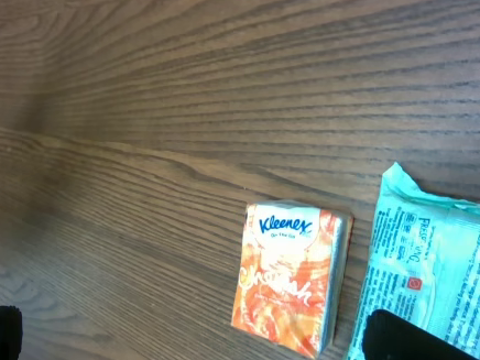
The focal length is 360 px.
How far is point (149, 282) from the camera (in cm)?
27.7
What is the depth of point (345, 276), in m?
0.192
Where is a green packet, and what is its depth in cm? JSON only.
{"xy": [458, 275], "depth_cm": 14.1}
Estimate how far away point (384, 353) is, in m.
0.085
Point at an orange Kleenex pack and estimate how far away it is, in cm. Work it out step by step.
Position in the image: (297, 233)
Edges: (278, 344), (301, 204)
Size in the image = √((301 − 278)² + (344 − 204)²) = 142 px
Real size ≈ 7.5 cm
Distance = focal length × real size / size in the image = 360 × 7.5 / 142 = 19.0 cm
